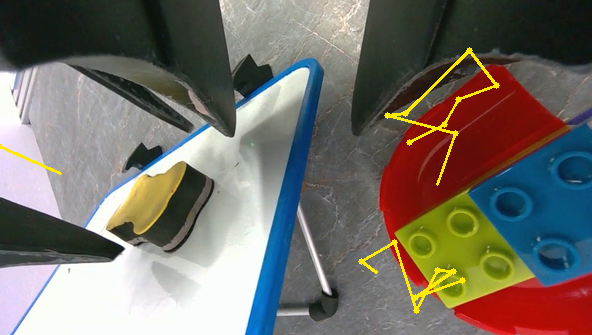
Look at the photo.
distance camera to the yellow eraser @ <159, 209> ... 0.13 m.
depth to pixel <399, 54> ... 0.08 m.
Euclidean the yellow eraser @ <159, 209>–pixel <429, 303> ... 0.14 m.
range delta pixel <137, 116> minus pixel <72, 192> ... -0.15 m.
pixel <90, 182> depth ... 0.42 m.
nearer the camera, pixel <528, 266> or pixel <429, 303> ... Pixel <528, 266>.
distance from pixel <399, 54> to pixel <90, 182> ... 0.46 m.
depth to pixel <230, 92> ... 0.13 m.
